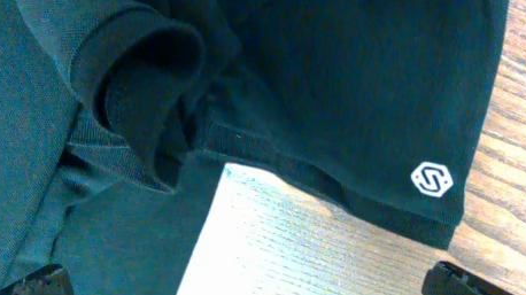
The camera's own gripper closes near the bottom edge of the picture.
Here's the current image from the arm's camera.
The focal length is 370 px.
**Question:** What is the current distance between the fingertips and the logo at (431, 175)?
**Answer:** around 13.1 cm

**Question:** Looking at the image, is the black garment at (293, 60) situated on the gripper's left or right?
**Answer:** right

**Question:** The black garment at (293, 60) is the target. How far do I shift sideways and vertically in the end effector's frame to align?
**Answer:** right by 2.2 cm and up by 3.4 cm

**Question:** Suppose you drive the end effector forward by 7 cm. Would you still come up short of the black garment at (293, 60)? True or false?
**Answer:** true

